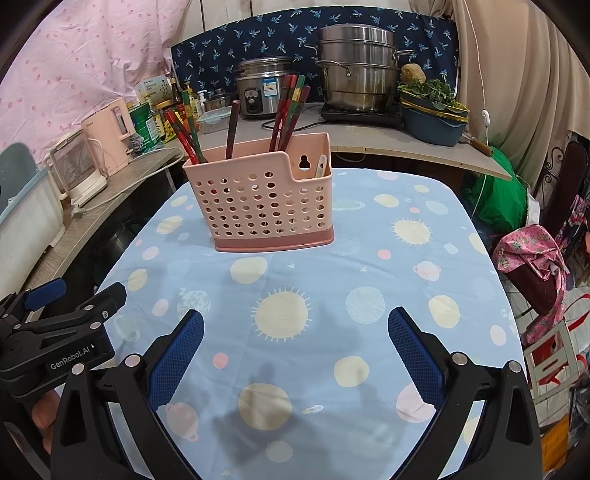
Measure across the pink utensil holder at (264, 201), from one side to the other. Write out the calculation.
Physical span ~ 16.0 cm
Edges: (254, 140), (268, 251)
Span in pixels = sqrt((268 - 254)**2 + (251 - 140)**2) = 112 px
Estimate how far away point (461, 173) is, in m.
0.59
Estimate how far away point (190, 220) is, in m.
0.42
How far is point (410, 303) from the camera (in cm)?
24.5
